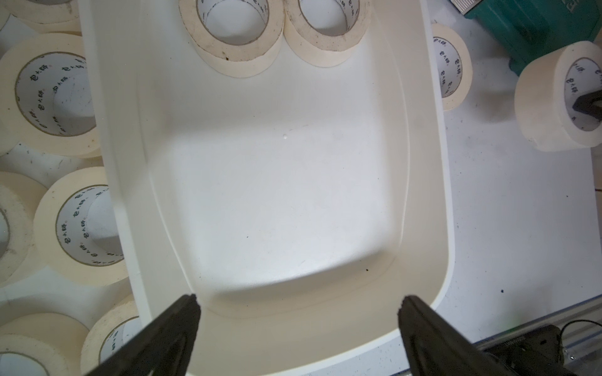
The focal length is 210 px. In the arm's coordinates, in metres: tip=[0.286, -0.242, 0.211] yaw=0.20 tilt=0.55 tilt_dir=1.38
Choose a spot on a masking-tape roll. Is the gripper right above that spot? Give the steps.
Masking-tape roll: at (74, 221)
Where the gripper would land: (267, 232)
Error right in the image ≈ -0.212 m
Error up in the image ≈ 0.023 m
Image right, in the arm's axes = (cos(yaw), sin(yaw)) = (cos(0.20), sin(0.20)) = (0.980, 0.199)
Image up, in the arm's axes = (-sin(yaw), cos(yaw)) = (-0.199, 0.980)
Move = error right × image right + error up × image up = -0.212 × (0.980, 0.199) + 0.023 × (-0.199, 0.980) = (-0.212, -0.020) m
Target = tip + move = (0.286, -0.242) + (-0.212, -0.020) = (0.074, -0.262) m
Distance to move = √((-0.212)² + (-0.020)²) = 0.213 m
Lined up (within 0.02 m)? 0.213 ≥ 0.02, so no
